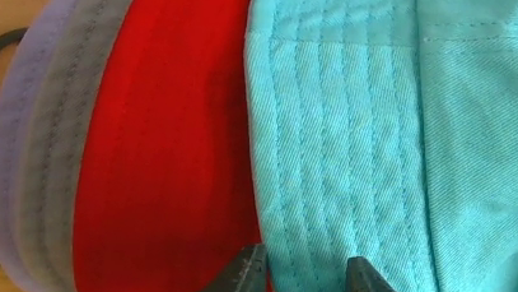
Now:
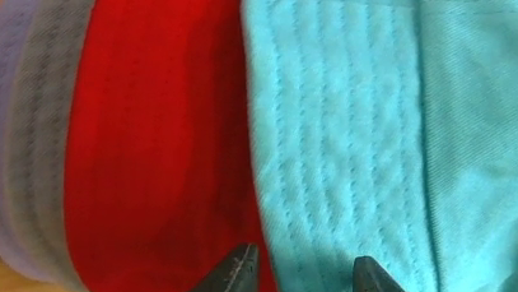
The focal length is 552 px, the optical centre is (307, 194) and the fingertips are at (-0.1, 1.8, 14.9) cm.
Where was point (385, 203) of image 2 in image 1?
[387, 240]
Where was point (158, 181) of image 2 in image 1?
[168, 224]
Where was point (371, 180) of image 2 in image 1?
[373, 218]
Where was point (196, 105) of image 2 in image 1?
[209, 151]
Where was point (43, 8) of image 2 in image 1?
[64, 46]
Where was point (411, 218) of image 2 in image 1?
[415, 255]
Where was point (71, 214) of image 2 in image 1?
[79, 246]
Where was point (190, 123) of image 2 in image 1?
[202, 169]
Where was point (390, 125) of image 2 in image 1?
[390, 165]
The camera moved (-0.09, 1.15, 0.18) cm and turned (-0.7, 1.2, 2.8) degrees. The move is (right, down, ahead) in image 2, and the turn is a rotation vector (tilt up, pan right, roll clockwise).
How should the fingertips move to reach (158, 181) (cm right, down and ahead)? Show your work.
In image 1: (168, 224)
Lens distortion: small
With the camera's turn undone = (168, 224) rotated by (0.7, -1.2, -2.8) degrees = (157, 224)
Disparity in y = 224 - 181 = 43 px
Pixels from centre = 224 - 194 = 30 px
Depth = (focal length * move down - pixels from centre * move ahead) / disparity = (552 * 1.15 - 30 * 0.18) / 43 = (634.8 - 5.4) / 43 = 629.4 / 43 = 14.6 cm
Right of the camera = (x - centre x) * depth / focal length = (158 - 307) * 14.6 / 552 = -3.9 cm
Down from the camera = (y - centre y) * depth / focal length = (181 - 194) * 14.6 / 552 = -0.3 cm
From the fingertips = (right, down, depth) - fingertips = (-3.9, -0.3, 14.6) - (-0.1, 1.8, 14.9) = (-3.8, -2.1, -0.3) cm
If I closed now, would that point be between the fingertips? maybe
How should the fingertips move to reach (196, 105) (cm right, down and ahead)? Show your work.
In image 1: (209, 151)
Lens distortion: small
With the camera's turn undone = (209, 151) rotated by (0.7, -1.2, -2.8) degrees = (195, 149)
Disparity in y = 149 - 105 = 44 px
Pixels from centre = 149 - 194 = -45 px
Depth = (focal length * move down - pixels from centre * move ahead) / disparity = (552 * 1.15 - (-45) * 0.18) / 44 = (634.8 - (-8.1)) / 44 = 642.9 / 44 = 14.6 cm
Right of the camera = (x - centre x) * depth / focal length = (196 - 307) * 14.6 / 552 = -2.9 cm
Down from the camera = (y - centre y) * depth / focal length = (105 - 194) * 14.6 / 552 = -2.4 cm
From the fingertips = (right, down, depth) - fingertips = (-2.9, -2.4, 14.6) - (-0.1, 1.8, 14.9) = (-2.8, -4.2, -0.3) cm
If I closed now, would that point be between the fingertips? no
